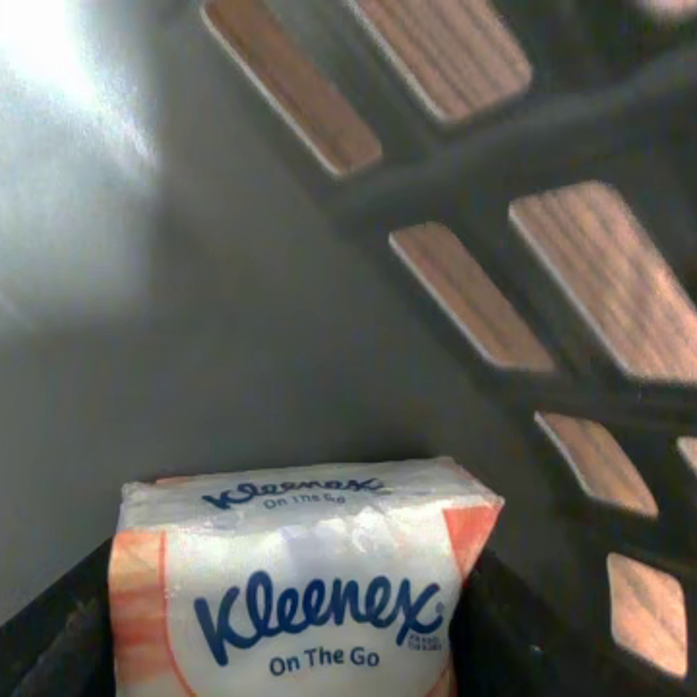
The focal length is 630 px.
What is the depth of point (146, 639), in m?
0.078
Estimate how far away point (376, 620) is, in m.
0.081
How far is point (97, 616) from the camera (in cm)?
7.7
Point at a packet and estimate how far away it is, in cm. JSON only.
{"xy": [287, 570], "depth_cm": 8.0}
